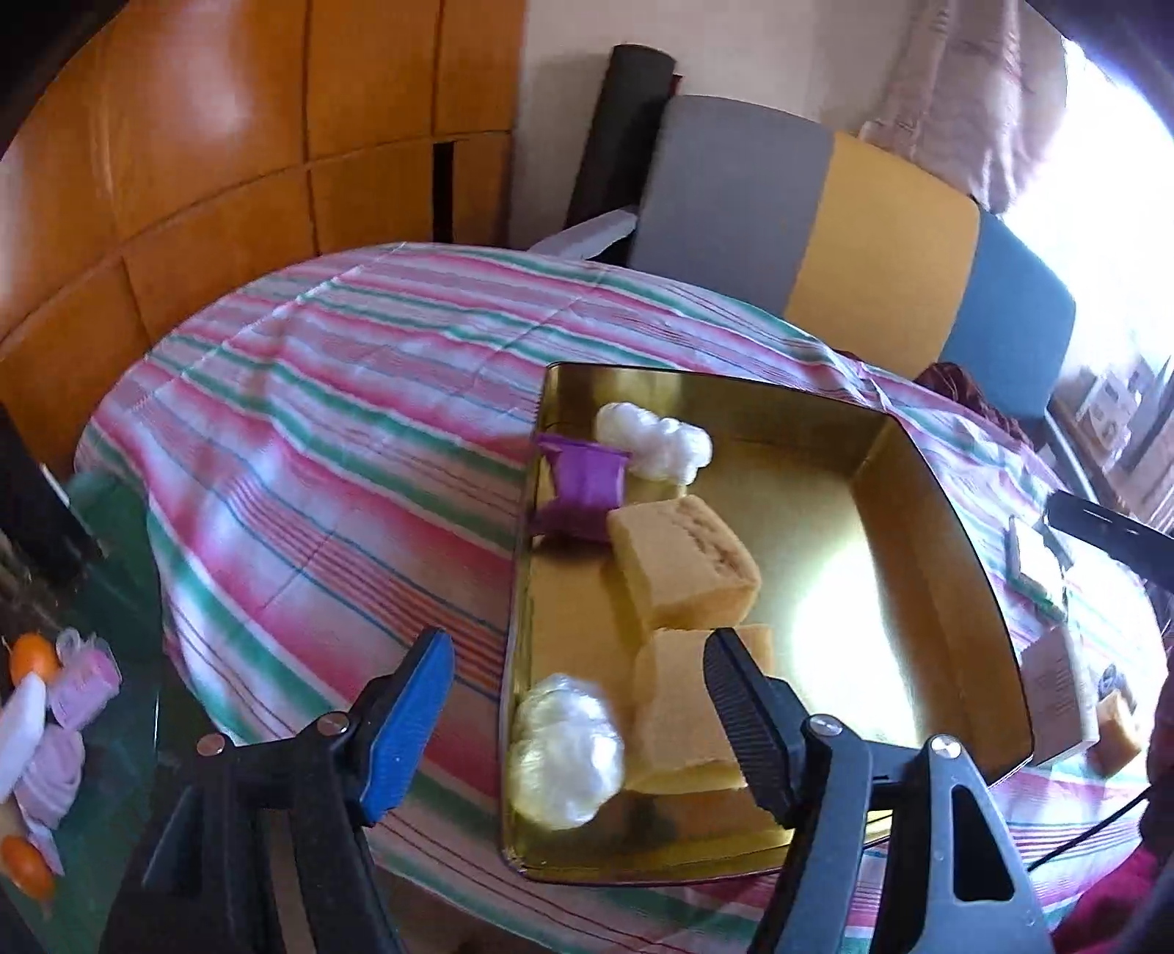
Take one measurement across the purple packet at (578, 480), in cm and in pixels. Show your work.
Actual span ≈ 5.3 cm
Opposite edges: (572, 536), (583, 441)
Span in pixels = sqrt((583 - 572)^2 + (536 - 441)^2) = 96 px
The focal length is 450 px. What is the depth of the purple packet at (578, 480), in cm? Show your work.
Depth = focal length * actual span / span in pixels = 450 * 5.3 / 96 = 24.8 cm
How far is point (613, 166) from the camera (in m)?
0.844
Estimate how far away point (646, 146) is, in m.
0.797
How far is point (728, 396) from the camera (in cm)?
29.4
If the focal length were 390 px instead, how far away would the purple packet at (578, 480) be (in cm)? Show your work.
Depth = focal length * actual span / span in pixels = 390 * 5.3 / 96 = 21.5 cm
